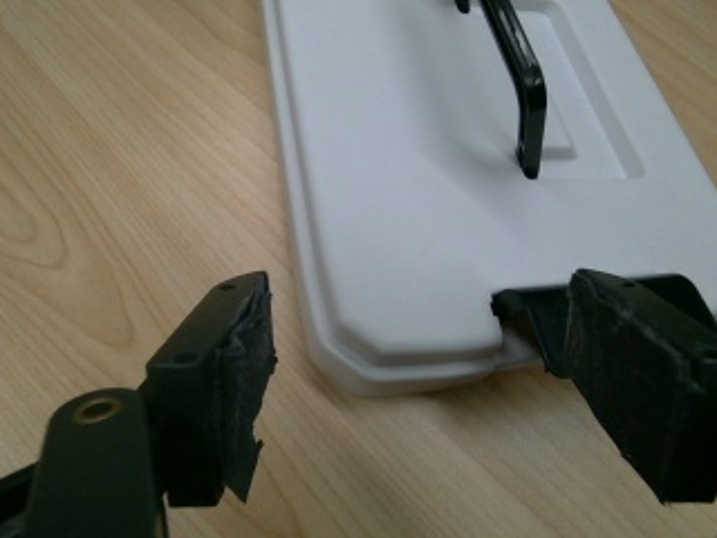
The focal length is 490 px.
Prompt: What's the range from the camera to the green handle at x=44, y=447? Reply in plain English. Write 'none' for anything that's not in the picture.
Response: none

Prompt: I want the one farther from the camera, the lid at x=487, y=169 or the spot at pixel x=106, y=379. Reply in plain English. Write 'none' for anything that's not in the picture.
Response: The lid at x=487, y=169, by depth.

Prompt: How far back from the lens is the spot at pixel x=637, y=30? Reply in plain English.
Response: Looks like 28.8cm.

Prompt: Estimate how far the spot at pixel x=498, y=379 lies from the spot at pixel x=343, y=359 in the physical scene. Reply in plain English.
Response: 6.0cm

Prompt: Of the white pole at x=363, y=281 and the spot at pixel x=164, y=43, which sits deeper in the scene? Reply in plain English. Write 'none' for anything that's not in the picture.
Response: none

